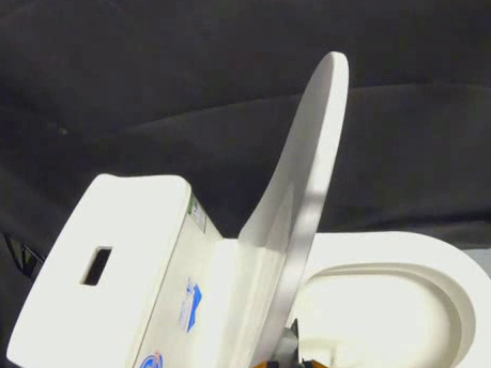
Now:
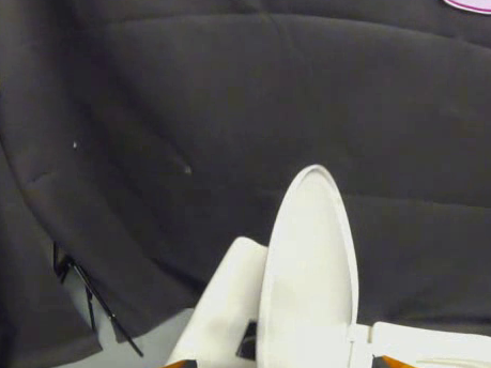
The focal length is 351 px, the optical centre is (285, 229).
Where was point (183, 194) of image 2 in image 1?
[75, 154]
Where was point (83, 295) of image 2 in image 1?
hidden
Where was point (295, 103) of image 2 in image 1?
[122, 43]
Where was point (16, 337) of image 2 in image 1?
[0, 326]
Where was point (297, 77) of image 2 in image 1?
[114, 21]
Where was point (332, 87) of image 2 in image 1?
[146, 18]
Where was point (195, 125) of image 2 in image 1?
[55, 92]
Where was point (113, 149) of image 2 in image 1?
[10, 134]
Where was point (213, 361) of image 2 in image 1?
[56, 293]
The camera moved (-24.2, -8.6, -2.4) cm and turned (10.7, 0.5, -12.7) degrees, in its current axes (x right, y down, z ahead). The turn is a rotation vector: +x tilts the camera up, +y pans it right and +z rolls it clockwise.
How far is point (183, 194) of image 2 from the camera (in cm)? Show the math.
In image 1: (75, 154)
Lens distortion: too large to triangulate
Estimated depth ~ 79.3 cm
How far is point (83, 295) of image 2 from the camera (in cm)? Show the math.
In image 1: hidden, so can't triangulate
Estimated depth ~ 116.2 cm
